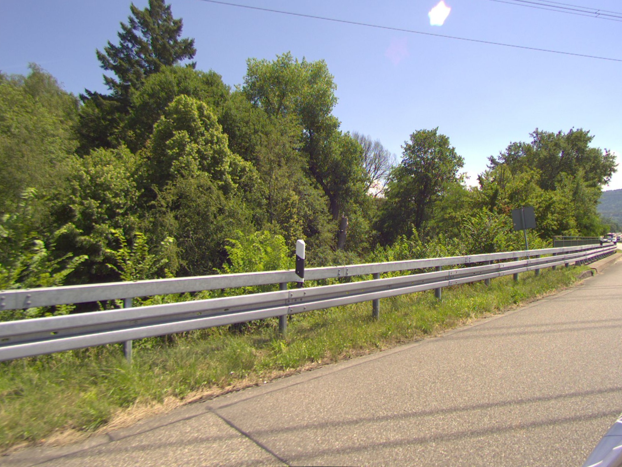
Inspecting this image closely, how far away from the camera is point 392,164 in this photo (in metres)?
61.8

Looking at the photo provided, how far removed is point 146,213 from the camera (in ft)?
67.2

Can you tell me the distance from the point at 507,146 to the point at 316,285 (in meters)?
54.2

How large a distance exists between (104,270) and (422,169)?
42.9 metres

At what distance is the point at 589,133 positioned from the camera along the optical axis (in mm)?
47105

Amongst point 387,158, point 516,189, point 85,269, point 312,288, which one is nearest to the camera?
point 312,288

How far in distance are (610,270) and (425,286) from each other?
13686 mm

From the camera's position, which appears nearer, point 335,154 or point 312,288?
point 312,288

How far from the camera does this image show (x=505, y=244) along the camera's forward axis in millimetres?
16558

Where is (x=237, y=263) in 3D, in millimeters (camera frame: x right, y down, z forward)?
(-1549, 613, 8170)

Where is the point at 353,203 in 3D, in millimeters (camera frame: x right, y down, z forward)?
(5477, -3759, 49767)

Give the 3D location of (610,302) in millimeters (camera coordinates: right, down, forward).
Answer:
(6659, 1464, 8447)

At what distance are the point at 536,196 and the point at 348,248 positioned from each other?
20.8m

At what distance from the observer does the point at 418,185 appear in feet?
166

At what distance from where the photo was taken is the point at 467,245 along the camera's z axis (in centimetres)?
1579

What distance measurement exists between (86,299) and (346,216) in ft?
95.6

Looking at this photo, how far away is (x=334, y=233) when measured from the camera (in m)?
50.0

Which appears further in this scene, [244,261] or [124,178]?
[124,178]

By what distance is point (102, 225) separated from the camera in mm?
21761

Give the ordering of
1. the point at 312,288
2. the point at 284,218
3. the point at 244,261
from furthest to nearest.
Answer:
the point at 284,218 > the point at 312,288 > the point at 244,261

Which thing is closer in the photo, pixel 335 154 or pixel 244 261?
pixel 244 261

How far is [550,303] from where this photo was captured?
27.4ft

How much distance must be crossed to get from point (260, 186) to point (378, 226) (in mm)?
27079
